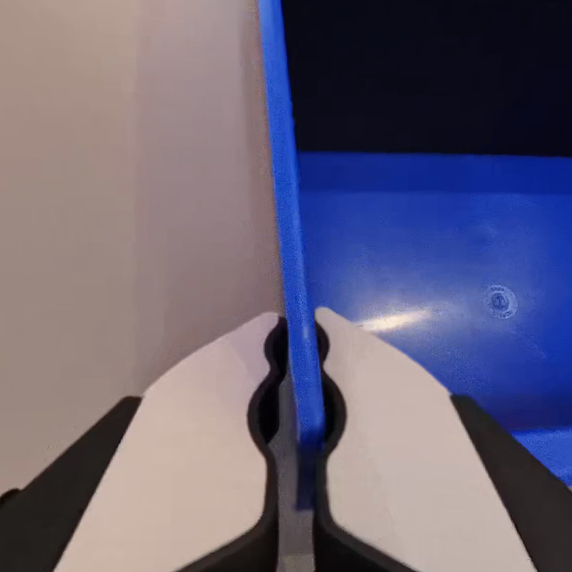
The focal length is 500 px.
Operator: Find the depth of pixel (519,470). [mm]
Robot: 74mm.
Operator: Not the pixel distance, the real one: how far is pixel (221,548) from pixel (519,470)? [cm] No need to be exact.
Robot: 5cm.
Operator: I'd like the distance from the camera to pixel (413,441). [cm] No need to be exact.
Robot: 8cm.
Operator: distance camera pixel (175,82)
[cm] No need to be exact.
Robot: 24cm.
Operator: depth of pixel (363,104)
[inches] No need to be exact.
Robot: 8in.
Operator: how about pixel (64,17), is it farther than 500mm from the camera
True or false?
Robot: False.
